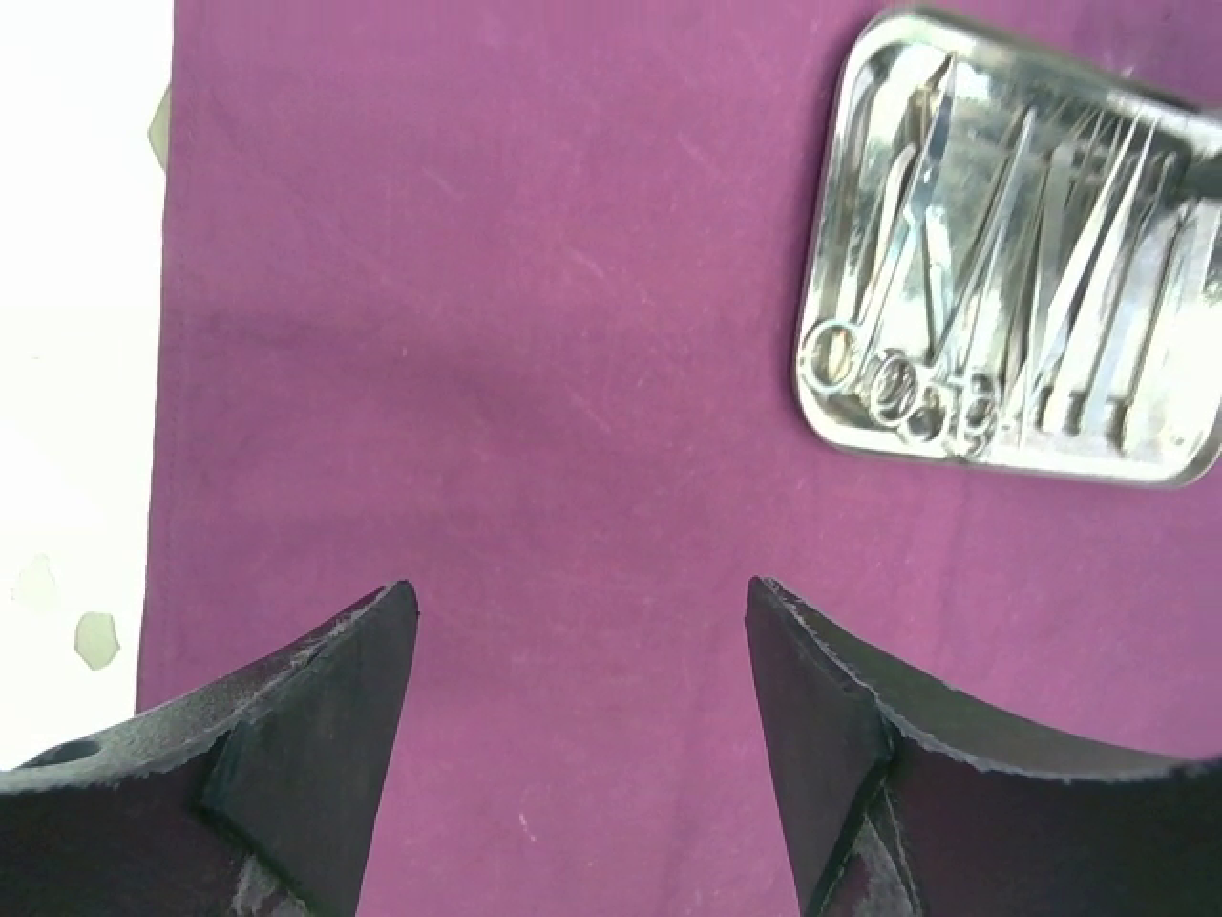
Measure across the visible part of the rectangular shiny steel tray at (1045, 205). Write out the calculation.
True span ≈ 17.0 cm
Opposite edges: (998, 468), (1053, 52)
Span in pixels = sqrt((1053 - 998)^2 + (468 - 52)^2) = 420 px
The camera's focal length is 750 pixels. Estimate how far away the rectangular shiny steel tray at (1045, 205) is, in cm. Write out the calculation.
Distance = focal length * true span / span in pixels = 750 * 17.0 / 420 = 30.4 cm
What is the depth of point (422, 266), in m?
0.235
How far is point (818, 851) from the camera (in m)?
0.101
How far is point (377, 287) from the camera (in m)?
0.232
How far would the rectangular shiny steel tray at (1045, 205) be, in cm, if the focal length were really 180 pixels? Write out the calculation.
Distance = focal length * true span / span in pixels = 180 * 17.0 / 420 = 7.3 cm
